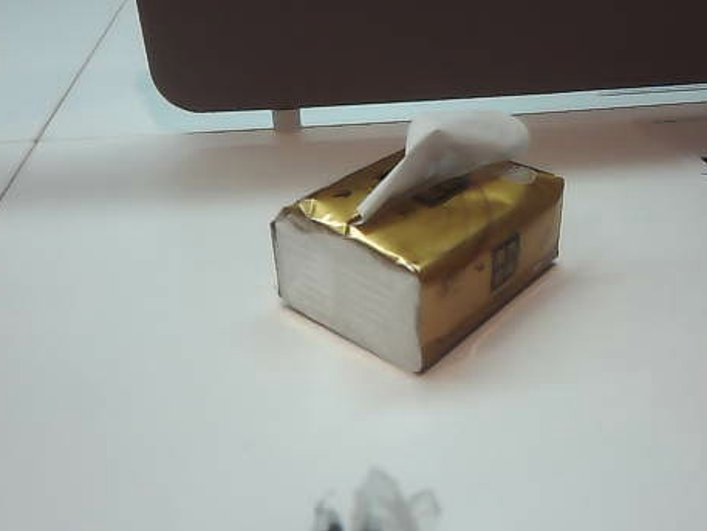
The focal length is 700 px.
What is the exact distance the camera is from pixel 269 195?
0.51 m

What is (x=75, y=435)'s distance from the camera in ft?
1.03

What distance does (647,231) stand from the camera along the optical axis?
0.44 metres

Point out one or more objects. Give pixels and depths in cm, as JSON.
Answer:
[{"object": "gold tissue box", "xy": [421, 259], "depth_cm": 31.4}]

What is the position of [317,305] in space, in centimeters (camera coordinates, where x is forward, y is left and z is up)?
(36.5, 1.8, -2.1)

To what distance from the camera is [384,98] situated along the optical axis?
59.8 centimetres

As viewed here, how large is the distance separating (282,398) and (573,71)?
427 millimetres

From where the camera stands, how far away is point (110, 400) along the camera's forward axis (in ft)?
1.09

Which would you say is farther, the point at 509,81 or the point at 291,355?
the point at 509,81

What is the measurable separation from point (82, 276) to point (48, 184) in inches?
5.55

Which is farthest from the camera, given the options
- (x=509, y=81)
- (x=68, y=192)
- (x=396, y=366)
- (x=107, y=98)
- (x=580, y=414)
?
(x=107, y=98)

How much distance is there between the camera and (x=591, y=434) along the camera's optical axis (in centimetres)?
29.6

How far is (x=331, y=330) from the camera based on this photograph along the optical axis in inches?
14.45

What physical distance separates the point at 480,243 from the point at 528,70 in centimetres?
32.0

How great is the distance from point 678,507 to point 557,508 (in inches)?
1.84

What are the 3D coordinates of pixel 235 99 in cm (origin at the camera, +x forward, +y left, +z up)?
(58.3, 9.4, 13.4)

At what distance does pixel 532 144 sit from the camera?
0.57 m

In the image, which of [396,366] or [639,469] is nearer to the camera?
[639,469]
